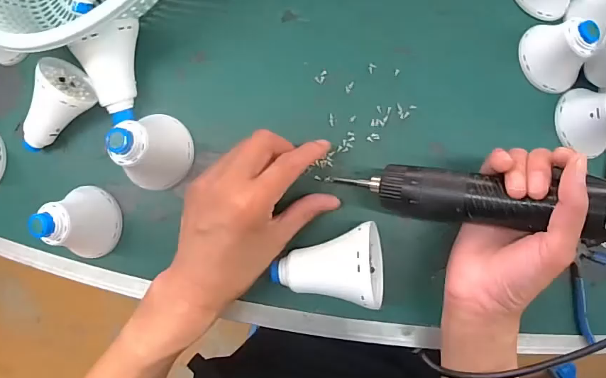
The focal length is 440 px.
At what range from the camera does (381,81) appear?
35.8 centimetres

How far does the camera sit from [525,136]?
0.352 metres

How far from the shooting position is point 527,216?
257 mm

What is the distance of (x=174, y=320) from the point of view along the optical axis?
293mm

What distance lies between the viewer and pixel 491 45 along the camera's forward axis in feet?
1.167

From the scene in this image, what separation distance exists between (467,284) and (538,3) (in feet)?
0.864

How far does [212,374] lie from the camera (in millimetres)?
430

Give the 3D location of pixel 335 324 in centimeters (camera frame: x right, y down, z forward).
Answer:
(2.9, 11.3, 35.3)

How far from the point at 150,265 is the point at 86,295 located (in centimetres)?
99.9

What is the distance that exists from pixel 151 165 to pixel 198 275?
0.376ft

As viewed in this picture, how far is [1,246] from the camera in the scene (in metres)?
0.357

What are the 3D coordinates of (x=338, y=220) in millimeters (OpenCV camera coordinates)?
(29, 26, 355)

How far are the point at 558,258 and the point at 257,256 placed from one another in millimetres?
201

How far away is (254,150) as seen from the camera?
0.299 m

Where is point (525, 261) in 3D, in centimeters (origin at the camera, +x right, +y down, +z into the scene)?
(13.7, 4.5, 24.0)

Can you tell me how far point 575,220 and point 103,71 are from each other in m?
0.362

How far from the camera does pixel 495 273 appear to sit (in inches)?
10.11
